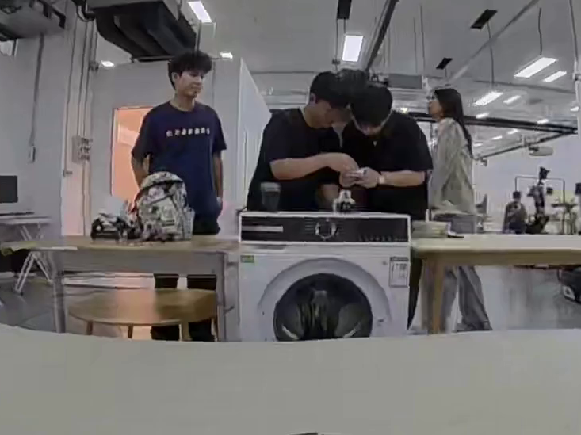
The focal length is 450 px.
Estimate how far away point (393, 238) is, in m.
1.50
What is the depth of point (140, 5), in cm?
471.0
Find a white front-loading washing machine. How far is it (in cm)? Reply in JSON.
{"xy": [315, 272], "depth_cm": 151.0}
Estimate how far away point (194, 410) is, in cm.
63.2
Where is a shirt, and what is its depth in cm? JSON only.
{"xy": [177, 141], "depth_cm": 236.3}
